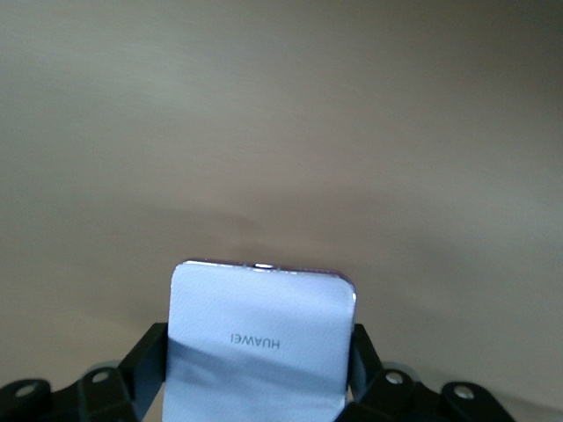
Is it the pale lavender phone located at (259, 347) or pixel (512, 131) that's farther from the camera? Pixel (512, 131).
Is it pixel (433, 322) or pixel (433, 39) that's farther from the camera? Pixel (433, 322).
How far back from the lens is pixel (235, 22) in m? 0.203 metres.
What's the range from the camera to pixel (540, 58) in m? 0.202 metres.
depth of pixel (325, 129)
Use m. 0.213 metres.
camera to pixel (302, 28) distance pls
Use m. 0.202 metres.
